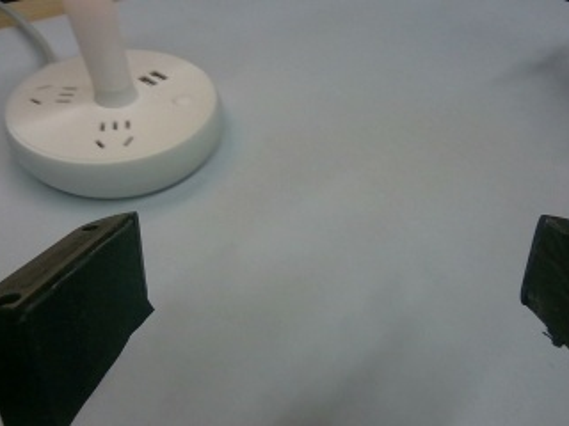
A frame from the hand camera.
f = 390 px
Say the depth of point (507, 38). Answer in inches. 15.5 inches
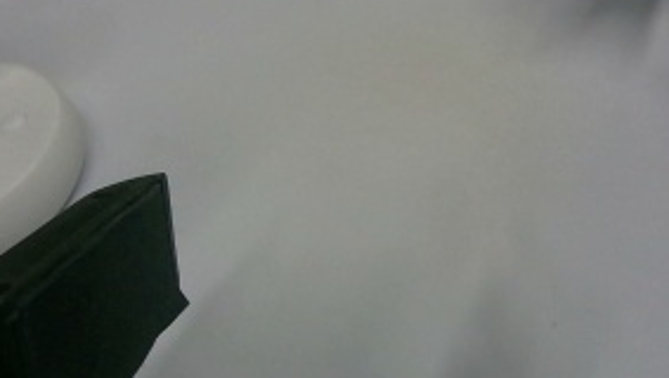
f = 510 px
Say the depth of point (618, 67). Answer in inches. 10.9 inches
